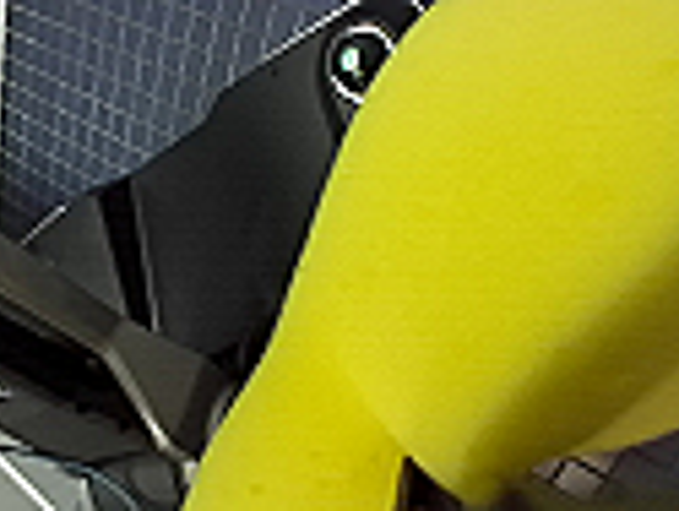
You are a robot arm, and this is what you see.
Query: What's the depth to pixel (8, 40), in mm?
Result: 1050 millimetres from the camera.
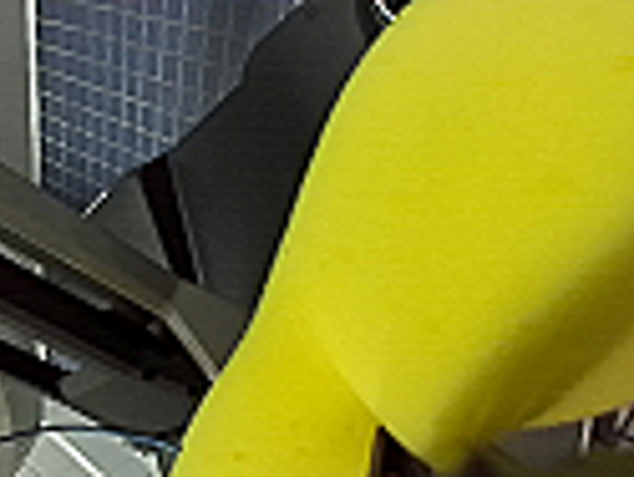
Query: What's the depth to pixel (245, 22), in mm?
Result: 717 millimetres from the camera.
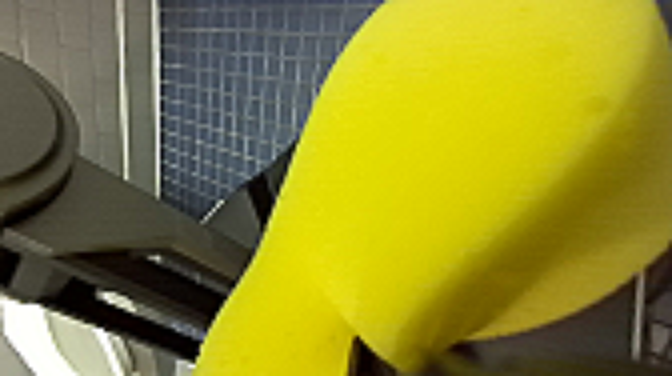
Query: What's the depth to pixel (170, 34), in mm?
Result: 1053 millimetres from the camera.
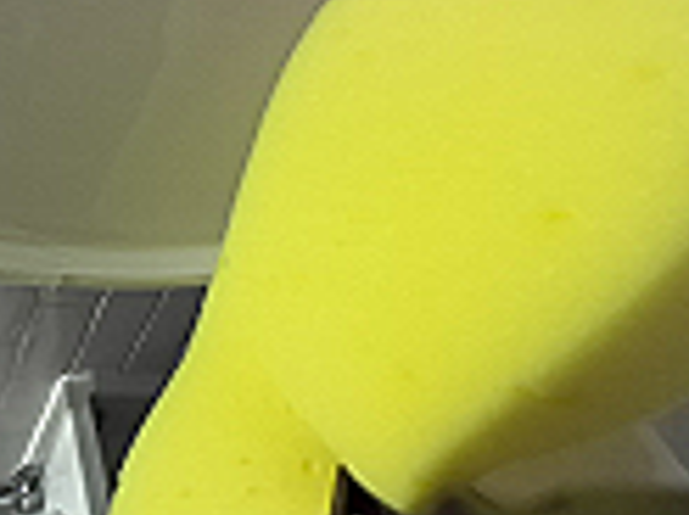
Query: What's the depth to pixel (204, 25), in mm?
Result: 193 millimetres from the camera.
